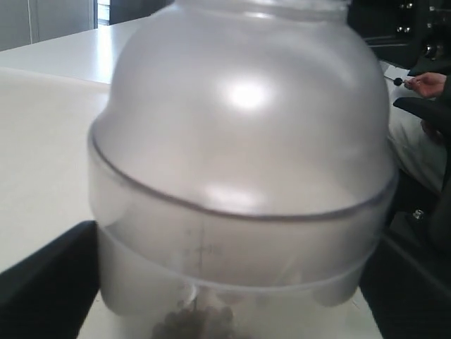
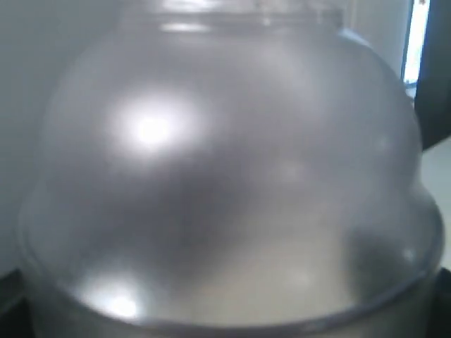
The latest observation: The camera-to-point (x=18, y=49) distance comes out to sixty-seven centimetres.
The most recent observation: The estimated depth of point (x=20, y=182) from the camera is seventy-three centimetres.
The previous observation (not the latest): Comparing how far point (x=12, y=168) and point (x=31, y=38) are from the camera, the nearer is point (x=12, y=168).
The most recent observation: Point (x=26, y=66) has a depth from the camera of sixty-eight centimetres.
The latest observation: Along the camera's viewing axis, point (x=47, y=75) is seventy-one centimetres out.
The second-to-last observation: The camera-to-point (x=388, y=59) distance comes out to twenty centimetres.
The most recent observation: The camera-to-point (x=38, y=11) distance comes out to sixty-seven centimetres.
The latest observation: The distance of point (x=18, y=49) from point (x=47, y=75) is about seven centimetres.
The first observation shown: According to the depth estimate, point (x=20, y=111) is forty-nine centimetres from the camera.
